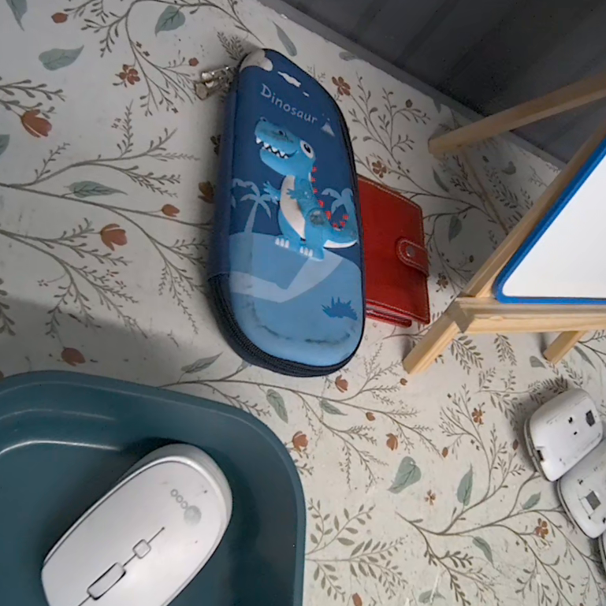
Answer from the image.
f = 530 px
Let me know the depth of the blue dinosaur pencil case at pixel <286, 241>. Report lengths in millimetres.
341 mm

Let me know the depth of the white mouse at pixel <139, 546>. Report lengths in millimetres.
248 mm

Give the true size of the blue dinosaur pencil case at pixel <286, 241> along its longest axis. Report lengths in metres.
0.220 m

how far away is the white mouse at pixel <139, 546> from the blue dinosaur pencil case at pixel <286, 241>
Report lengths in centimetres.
18.9 cm

